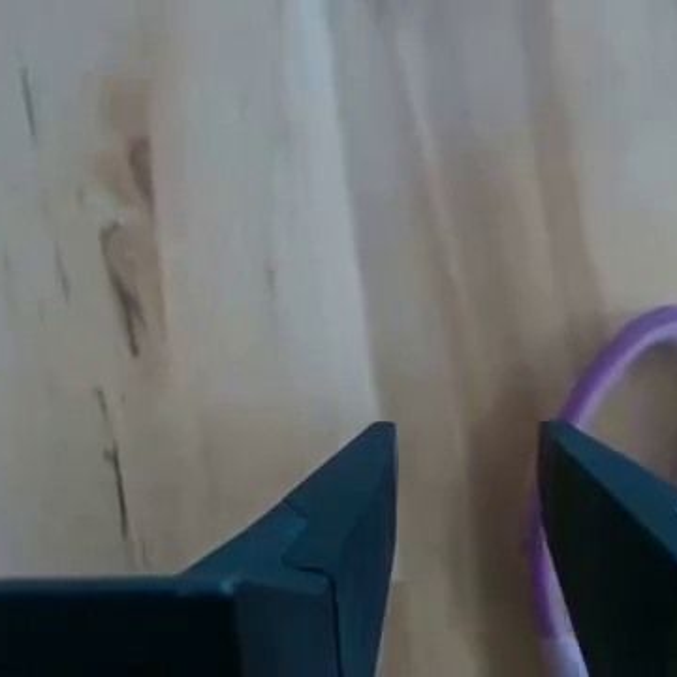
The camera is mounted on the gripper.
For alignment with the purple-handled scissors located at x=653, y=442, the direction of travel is right.
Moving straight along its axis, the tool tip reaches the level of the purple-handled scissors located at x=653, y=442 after 21 millimetres.
